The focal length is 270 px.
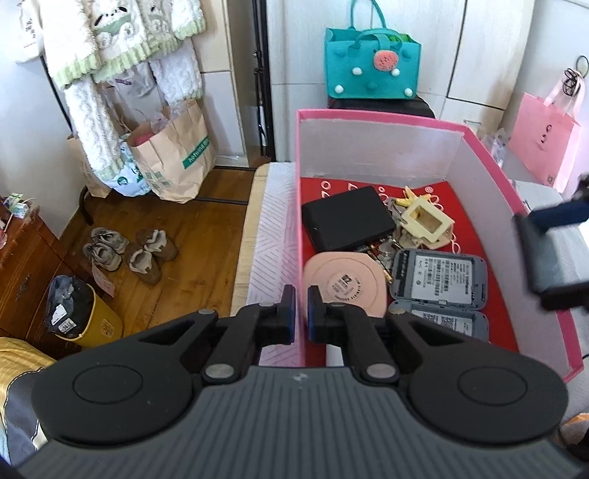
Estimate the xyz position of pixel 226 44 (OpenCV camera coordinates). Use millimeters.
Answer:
(-282, -726, 884)

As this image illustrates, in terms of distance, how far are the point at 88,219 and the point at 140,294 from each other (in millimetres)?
602

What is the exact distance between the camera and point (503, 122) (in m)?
0.96

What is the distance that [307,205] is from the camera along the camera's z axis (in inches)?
11.37

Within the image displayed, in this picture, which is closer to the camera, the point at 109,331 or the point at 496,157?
the point at 109,331

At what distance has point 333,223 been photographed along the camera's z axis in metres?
0.28

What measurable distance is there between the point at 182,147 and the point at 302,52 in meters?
0.56

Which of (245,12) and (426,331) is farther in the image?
(245,12)

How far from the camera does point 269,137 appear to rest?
1150mm

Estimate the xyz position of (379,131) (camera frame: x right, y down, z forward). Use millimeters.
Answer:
(90, -107, 283)

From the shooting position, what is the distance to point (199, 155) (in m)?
1.02

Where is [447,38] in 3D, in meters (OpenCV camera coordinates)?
(0.555, -0.710, 0.729)

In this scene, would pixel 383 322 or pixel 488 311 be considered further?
pixel 488 311

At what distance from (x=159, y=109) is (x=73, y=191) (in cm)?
62.5

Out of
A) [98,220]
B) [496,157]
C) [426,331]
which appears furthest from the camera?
[98,220]

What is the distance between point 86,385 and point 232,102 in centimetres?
124.0

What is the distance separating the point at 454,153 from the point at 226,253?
95.9cm

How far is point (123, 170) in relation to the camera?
3.103ft

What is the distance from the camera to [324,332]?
103 mm

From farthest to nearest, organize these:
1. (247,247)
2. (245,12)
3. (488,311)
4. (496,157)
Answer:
(496,157)
(245,12)
(247,247)
(488,311)

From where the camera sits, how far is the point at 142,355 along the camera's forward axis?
0.191 ft

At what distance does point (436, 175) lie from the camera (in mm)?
325

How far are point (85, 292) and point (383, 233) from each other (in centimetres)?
86.1
